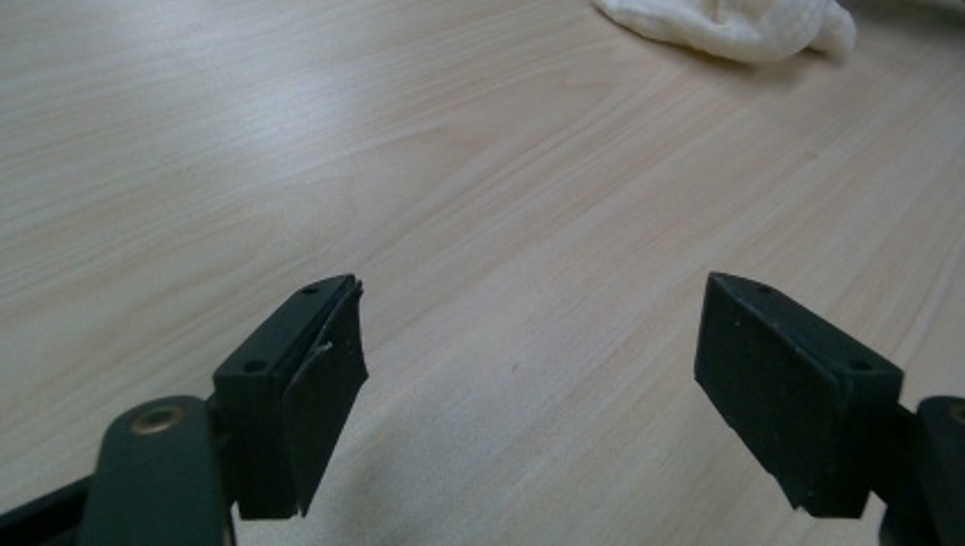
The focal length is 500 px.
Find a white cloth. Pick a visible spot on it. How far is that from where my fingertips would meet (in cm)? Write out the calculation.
Where the fingertips would meet: at (524, 306), depth ≈ 11.4 cm
White cloth: at (749, 30), depth ≈ 24.9 cm
Forward = object depth - fingertip depth = 24.9 - 11.4 = 13.5 cm
Right of the fingertips ≈ 12.6 cm
Down from the fingertips ≈ -13.1 cm
Distance = √(forward² + right² + down²) = √(13.5² + 12.6² + (-13.1)²) = 22.6 cm
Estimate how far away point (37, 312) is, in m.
0.14
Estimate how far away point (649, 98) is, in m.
0.23
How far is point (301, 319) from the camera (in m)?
0.08
